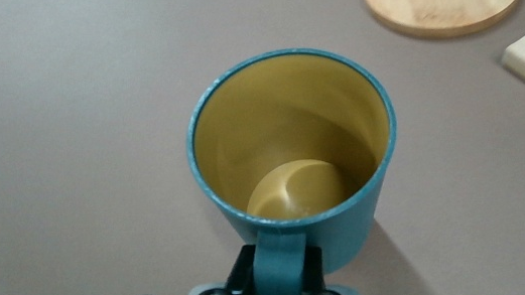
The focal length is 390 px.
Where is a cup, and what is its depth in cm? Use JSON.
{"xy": [291, 135], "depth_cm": 21.8}
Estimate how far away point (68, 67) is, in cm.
40.2
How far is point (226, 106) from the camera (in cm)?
18.0
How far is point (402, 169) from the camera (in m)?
0.263
